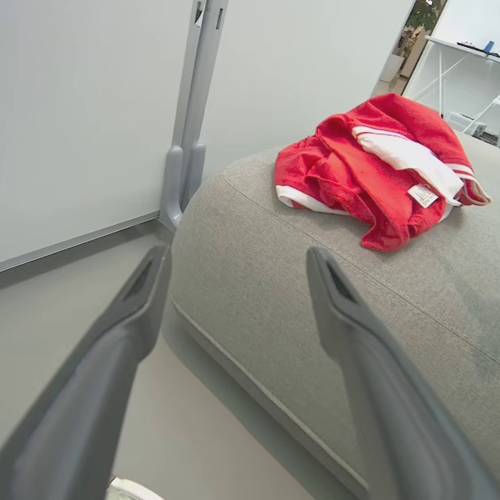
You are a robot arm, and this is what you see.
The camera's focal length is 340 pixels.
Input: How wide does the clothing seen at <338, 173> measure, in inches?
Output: 7.3 inches or so.
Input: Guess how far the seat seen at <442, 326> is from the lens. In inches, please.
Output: Close to 12.5 inches.
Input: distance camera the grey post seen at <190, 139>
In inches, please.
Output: Estimated at 28.9 inches.
